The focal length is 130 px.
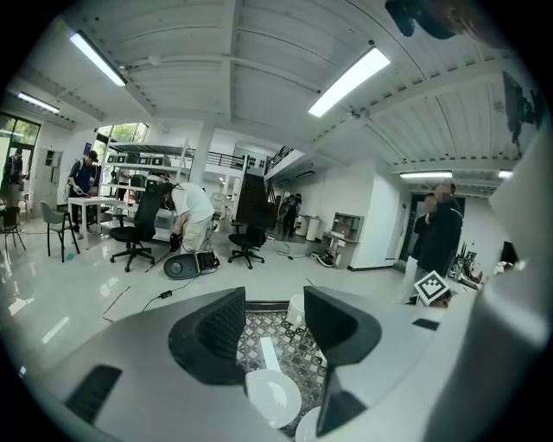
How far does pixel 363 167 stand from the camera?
277.6 centimetres

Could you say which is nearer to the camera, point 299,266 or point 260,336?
point 260,336

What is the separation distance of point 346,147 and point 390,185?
5.309 ft

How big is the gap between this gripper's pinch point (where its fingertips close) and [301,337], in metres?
0.448

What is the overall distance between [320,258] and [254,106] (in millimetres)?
3539

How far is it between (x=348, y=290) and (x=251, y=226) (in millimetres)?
2028

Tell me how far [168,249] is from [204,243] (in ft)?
2.988

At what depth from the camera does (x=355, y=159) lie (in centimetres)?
298.1

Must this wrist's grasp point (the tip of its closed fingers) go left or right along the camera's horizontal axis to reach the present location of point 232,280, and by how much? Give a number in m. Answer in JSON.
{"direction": "left", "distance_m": 0.584}

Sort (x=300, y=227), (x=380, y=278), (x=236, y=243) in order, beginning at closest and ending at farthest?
1. (x=236, y=243)
2. (x=380, y=278)
3. (x=300, y=227)

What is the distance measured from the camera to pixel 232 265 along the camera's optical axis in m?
2.062

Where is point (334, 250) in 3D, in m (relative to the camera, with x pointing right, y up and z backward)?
(1.472, -0.657, -2.977)

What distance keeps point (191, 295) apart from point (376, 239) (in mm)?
3871

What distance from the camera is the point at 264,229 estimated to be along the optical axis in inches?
87.60

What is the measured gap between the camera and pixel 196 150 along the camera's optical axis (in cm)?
224.5

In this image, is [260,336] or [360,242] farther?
[360,242]

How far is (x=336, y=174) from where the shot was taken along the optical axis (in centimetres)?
370.2

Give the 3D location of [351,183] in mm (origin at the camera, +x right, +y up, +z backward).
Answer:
(2067, 1088, -3133)

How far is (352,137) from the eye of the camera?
2183 millimetres

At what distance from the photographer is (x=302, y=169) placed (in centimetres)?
495.5

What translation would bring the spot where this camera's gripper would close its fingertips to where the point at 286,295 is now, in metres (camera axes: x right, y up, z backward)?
(0.152, -0.886, -1.466)

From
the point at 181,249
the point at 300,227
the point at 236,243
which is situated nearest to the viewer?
the point at 181,249

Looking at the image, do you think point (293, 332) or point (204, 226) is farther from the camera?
point (204, 226)

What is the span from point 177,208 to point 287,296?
174.7 centimetres

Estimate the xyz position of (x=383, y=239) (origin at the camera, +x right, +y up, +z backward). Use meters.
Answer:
(2.936, -0.425, -2.914)

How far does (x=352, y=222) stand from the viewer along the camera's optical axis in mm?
2900

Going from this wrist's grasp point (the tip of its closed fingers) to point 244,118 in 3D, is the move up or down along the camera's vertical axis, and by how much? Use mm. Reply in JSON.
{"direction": "up", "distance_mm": 2363}
